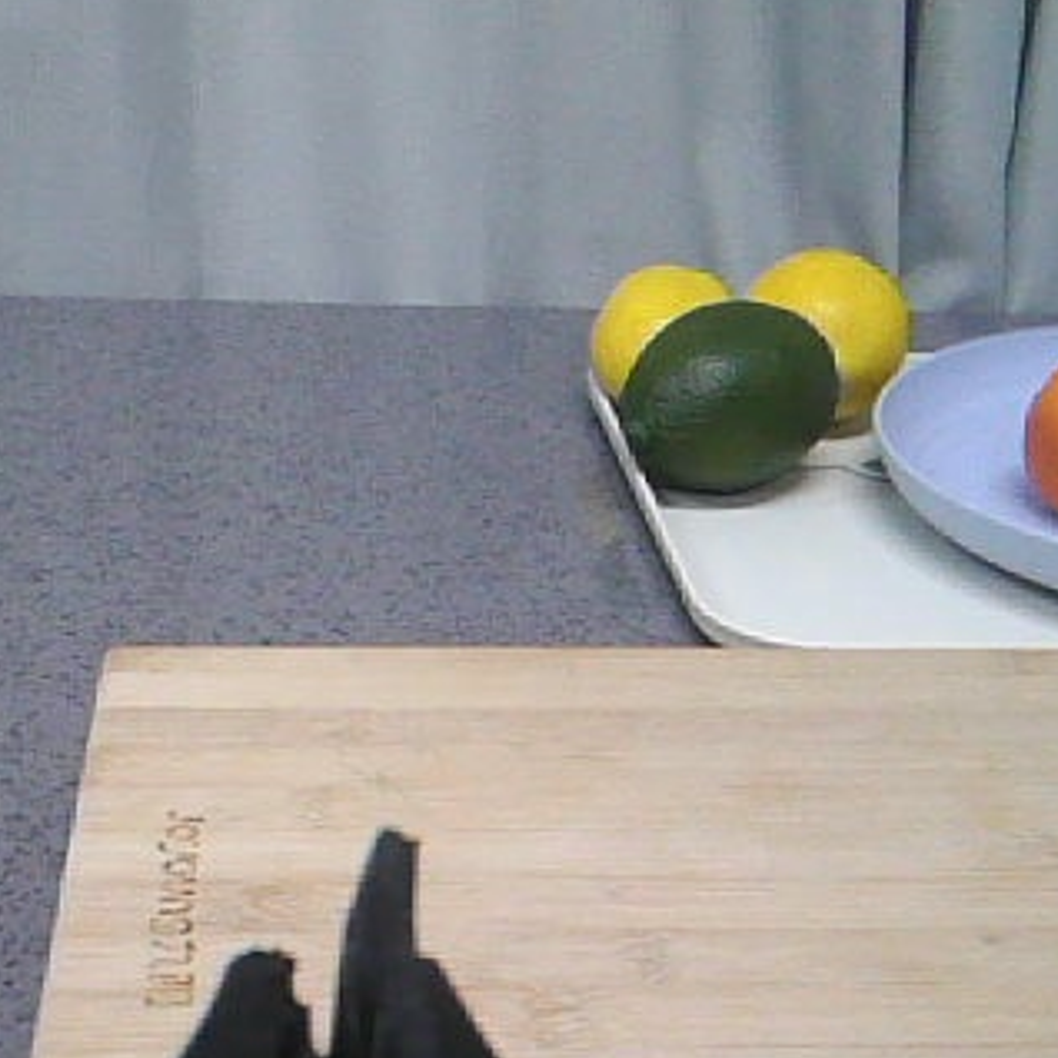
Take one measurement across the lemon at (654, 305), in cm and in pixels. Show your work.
Actual size ≈ 5.4 cm
Edges: (593, 360), (695, 270)
Size in the image = √((695 - 593)² + (360 - 270)²) = 136 px
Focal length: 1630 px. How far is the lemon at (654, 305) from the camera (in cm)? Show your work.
Depth = focal length · actual size / size in the image = 1630 · 5.4 / 136 = 64.7 cm
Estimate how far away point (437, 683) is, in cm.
44.8
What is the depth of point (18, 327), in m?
0.756
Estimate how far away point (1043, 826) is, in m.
0.396
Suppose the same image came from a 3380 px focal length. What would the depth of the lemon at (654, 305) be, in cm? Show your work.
Depth = focal length · actual size / size in the image = 3380 · 5.4 / 136 = 134.2 cm
